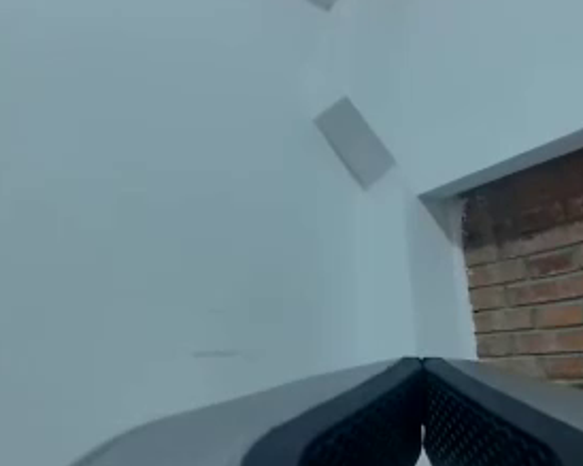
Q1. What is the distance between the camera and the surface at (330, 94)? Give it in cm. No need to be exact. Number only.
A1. 78

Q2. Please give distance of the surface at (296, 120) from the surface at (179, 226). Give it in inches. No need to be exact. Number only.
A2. 16

